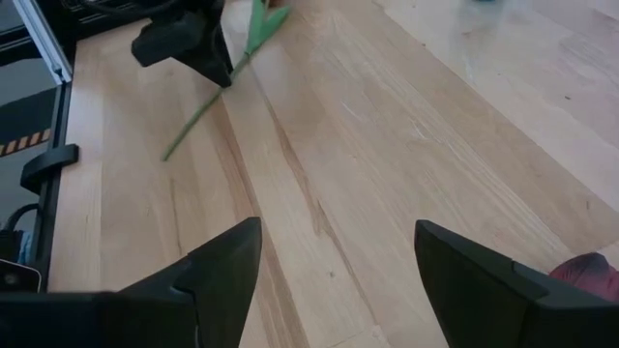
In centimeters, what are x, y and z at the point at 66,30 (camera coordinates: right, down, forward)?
(-36.7, -21.8, 46.3)

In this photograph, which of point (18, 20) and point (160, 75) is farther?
point (18, 20)

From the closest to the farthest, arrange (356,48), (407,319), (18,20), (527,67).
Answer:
(407,319) → (527,67) → (356,48) → (18,20)

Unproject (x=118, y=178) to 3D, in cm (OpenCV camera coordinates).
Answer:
(-19.1, 0.3, 30.7)

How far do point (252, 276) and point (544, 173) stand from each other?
0.256m

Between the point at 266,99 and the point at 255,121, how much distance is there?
3.3 centimetres

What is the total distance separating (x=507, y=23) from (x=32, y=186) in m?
0.549

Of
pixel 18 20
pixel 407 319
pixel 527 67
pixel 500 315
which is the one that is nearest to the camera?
pixel 500 315

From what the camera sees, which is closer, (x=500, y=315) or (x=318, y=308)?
(x=500, y=315)

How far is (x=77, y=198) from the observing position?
30.0cm

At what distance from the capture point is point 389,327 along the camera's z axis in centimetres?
20.1

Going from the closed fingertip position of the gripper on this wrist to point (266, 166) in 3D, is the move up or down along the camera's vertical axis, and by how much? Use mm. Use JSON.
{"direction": "up", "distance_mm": 27}

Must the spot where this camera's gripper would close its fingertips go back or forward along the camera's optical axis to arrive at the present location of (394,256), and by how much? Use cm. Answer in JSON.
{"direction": "forward", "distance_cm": 11.7}

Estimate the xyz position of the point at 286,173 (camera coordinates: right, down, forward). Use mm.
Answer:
(-22, -2, 281)

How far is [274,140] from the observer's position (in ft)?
1.004

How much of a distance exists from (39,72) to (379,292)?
0.541 m

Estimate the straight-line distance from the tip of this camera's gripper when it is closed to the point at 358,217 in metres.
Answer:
0.141

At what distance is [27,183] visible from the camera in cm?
32.2

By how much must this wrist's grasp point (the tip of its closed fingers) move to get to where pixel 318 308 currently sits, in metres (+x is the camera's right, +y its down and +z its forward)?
(-0.005, 0.073, 0.104)

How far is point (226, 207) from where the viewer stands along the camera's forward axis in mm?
270

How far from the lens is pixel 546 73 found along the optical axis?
12.01 inches

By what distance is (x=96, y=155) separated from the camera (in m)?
0.330

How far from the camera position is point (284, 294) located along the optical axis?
0.728 ft

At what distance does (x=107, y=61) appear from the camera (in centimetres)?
43.4

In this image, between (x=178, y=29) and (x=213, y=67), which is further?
(x=213, y=67)

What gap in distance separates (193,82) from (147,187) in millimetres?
150

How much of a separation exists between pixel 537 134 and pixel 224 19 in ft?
1.372
